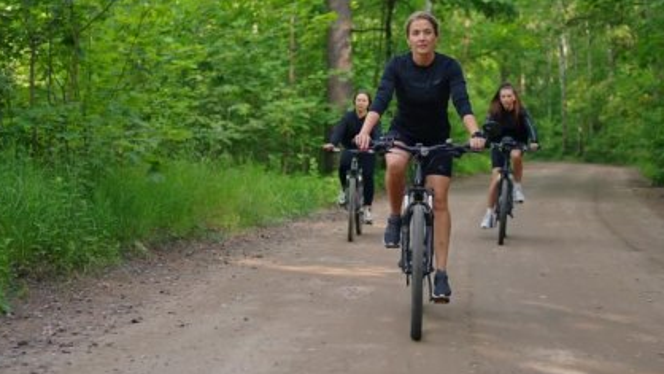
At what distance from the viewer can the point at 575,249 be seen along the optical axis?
32.4 feet

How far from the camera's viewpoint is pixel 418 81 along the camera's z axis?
6.26 metres

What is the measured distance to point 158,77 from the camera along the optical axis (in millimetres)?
10323

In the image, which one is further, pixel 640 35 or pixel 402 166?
pixel 640 35

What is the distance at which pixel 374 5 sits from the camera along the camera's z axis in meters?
22.0

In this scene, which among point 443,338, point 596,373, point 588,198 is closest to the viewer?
point 596,373

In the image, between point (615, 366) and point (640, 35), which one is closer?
point (615, 366)

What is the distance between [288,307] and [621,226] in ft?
23.9

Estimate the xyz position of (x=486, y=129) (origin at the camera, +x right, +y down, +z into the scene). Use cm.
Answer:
(108, -40, 597)

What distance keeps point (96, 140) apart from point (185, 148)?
10.6 ft

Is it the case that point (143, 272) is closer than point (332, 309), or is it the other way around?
point (332, 309)

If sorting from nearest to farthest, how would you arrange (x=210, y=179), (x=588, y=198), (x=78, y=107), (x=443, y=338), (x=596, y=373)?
(x=596, y=373), (x=443, y=338), (x=78, y=107), (x=210, y=179), (x=588, y=198)

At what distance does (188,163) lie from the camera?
11.8m

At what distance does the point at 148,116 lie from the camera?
422 inches

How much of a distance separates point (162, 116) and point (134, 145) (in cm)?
185

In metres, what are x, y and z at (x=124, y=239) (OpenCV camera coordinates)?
(-2.05, 0.52, 8.83)

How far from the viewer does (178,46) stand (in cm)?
1140

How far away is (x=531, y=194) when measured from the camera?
739 inches

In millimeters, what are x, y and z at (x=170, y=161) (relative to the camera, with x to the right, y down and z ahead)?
(-2038, -327, 11201)

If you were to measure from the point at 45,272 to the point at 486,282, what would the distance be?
3.73 m

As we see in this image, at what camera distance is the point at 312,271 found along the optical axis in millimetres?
8434

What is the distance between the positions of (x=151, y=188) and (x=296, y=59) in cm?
872

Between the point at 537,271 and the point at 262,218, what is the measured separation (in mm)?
4868
